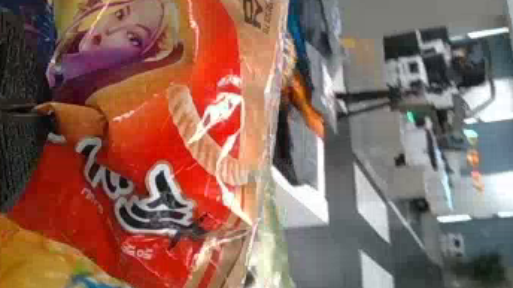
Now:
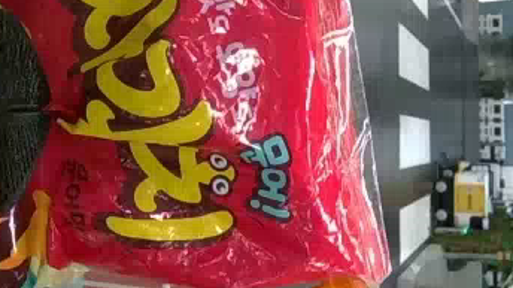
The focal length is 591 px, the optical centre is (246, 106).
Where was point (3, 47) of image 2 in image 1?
on the gripper
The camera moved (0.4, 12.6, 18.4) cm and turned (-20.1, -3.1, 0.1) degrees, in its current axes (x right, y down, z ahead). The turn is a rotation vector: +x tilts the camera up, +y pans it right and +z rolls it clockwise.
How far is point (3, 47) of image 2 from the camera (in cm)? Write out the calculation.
In image 1: it moves with the camera, so can't triangulate
Depth by eye ≈ 14.0 cm
